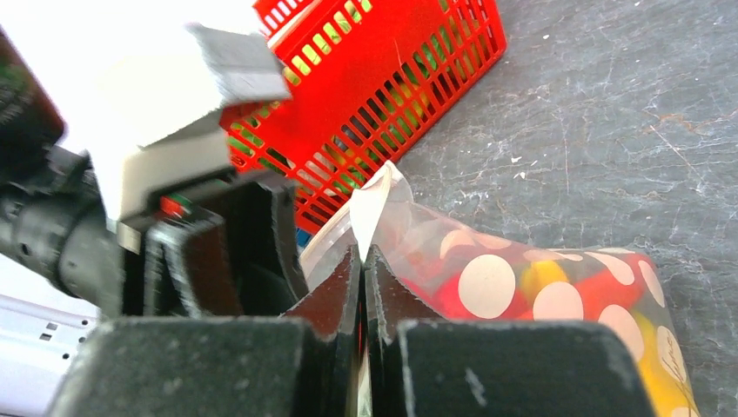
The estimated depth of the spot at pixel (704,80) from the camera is 33 centimeters.
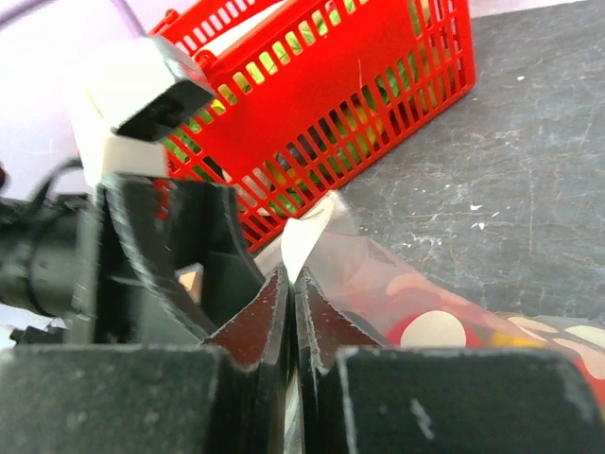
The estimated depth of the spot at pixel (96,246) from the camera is 14 centimeters.
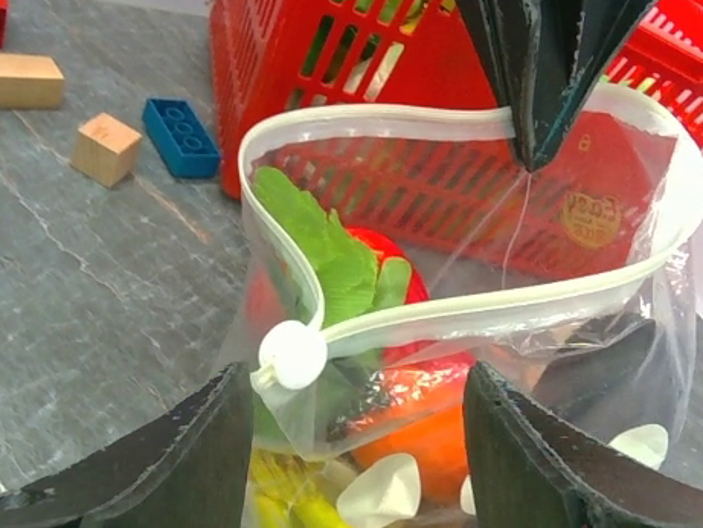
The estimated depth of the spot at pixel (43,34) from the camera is 52 centimeters.
